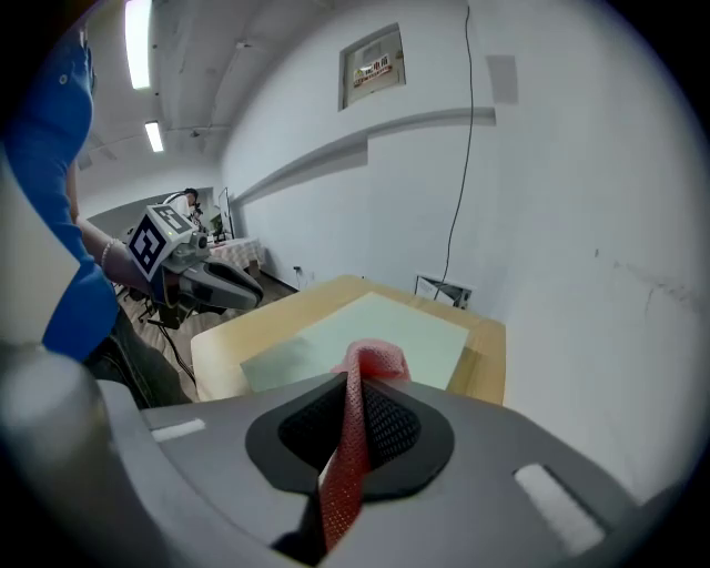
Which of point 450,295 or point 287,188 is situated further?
point 287,188

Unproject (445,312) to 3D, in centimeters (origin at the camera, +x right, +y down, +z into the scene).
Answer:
(26.1, 6.7, 44.2)

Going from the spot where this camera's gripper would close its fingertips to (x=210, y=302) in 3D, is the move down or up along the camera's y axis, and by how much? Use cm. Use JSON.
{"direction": "up", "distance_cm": 3.7}

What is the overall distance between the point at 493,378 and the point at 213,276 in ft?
1.552

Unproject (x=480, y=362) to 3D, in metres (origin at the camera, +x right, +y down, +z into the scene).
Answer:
(0.255, 0.147, 0.274)

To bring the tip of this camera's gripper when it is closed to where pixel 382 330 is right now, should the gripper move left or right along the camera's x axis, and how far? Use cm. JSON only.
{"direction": "right", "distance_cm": 5.9}

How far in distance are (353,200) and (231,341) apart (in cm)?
111.1

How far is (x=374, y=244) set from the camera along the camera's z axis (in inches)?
39.59

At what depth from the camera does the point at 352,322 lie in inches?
12.59

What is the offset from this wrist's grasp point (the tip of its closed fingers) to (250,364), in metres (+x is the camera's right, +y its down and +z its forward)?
(-0.151, 0.062, 0.113)

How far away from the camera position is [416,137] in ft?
2.001

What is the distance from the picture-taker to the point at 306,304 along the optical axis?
497 millimetres

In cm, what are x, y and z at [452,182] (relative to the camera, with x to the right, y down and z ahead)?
(43.0, -46.7, 60.0)

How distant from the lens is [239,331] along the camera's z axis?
1.237 ft

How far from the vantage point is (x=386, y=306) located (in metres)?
0.365

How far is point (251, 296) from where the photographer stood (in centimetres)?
19.4

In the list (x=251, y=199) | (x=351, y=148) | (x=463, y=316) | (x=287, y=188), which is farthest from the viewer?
(x=251, y=199)

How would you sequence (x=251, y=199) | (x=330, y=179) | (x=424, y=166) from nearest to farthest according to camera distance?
(x=424, y=166) < (x=330, y=179) < (x=251, y=199)

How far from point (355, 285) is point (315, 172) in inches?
47.85

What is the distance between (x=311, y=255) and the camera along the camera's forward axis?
1660mm

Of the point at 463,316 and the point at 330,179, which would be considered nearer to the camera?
the point at 463,316

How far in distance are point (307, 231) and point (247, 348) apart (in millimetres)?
1441

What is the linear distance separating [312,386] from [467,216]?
822 mm

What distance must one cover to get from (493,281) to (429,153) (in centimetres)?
64.4

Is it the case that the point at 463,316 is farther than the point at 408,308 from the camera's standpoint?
Yes

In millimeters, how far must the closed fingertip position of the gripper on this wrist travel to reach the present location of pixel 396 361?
36

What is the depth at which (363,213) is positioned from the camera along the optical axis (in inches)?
42.87
